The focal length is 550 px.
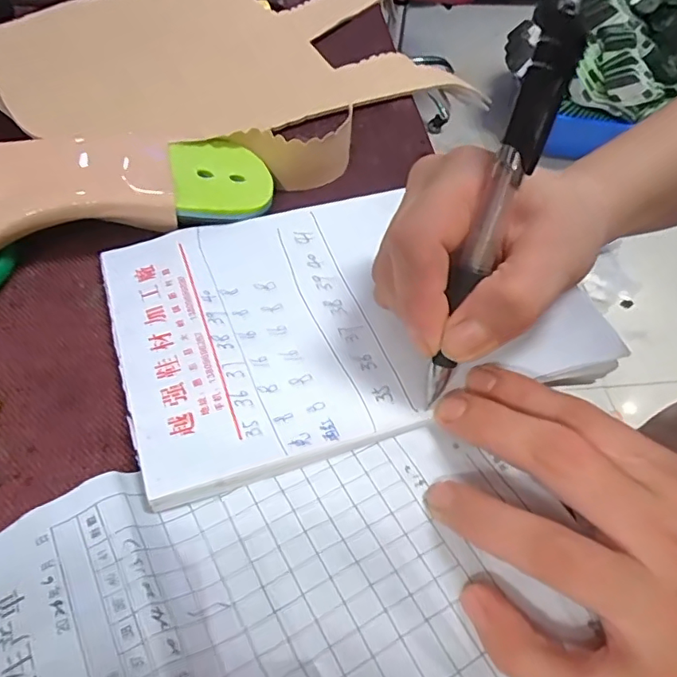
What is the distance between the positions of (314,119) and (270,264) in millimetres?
136

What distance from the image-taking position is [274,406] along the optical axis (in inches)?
8.26

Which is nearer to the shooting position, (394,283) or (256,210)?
(394,283)

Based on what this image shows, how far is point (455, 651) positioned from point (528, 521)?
0.047 meters

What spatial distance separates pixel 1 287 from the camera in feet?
0.796

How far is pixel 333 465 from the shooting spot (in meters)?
0.204

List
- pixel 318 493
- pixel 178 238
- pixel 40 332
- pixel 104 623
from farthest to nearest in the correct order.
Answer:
pixel 178 238 → pixel 40 332 → pixel 318 493 → pixel 104 623

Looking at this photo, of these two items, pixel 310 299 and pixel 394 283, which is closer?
pixel 394 283

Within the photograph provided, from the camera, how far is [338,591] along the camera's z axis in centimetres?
17.6

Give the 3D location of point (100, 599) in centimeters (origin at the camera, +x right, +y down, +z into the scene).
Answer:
(-6.9, 7.6, 15.9)

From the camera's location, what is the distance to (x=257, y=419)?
20.5 cm

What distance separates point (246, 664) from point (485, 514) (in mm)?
85

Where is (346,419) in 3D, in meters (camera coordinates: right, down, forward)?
(0.003, 0.031, 0.208)

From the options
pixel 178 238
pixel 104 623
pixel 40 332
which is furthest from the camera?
pixel 178 238

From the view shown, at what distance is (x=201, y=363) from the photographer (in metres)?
0.216

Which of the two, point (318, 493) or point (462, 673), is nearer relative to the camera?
point (462, 673)

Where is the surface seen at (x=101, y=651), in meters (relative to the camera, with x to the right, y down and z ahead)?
(-0.065, 0.086, 0.150)

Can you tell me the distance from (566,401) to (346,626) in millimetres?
106

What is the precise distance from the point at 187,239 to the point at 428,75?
22.4 centimetres

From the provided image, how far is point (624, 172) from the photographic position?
0.787 feet

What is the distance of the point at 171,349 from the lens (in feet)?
0.723

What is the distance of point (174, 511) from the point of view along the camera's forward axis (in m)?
0.188

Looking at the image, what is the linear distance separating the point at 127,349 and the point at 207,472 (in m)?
0.066
